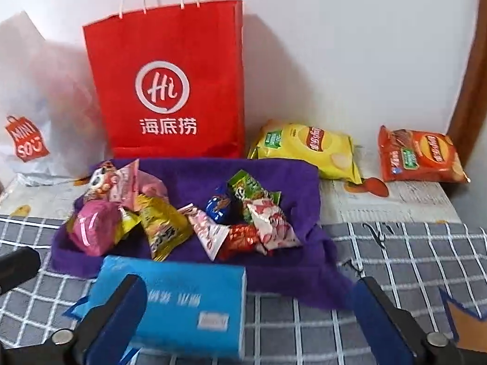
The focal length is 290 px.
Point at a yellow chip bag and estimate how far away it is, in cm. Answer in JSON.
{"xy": [326, 150], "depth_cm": 46.7}
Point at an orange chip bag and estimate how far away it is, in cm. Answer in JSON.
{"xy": [411, 154], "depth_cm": 46.3}
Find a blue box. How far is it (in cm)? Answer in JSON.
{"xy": [193, 315], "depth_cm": 23.5}
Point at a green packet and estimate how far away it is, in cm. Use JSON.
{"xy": [245, 188], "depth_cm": 36.4}
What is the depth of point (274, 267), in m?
0.296
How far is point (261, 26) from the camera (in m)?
0.416
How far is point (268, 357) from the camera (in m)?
0.258
